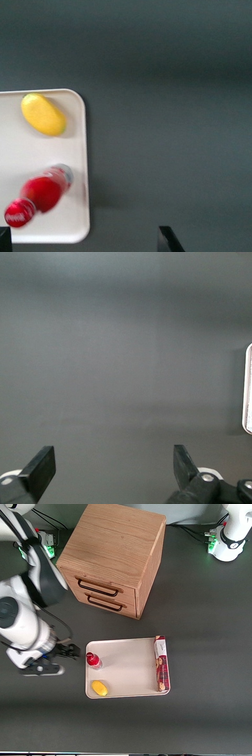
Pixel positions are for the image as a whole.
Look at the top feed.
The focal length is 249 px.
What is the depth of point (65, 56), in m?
0.421
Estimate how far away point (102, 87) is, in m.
0.421
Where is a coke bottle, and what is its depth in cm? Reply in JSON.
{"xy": [40, 194], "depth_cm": 29.1}
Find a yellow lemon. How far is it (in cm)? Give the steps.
Pixel: (43, 114)
Endpoints: (23, 98), (62, 132)
Size in pixels = √((62 - 23)² + (132 - 98)²) = 52 px
True size ≈ 8.1 cm
Depth = focal length × true size / size in pixels = 249 × 8.1 / 52 = 38.8 cm
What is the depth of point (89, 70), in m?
0.420
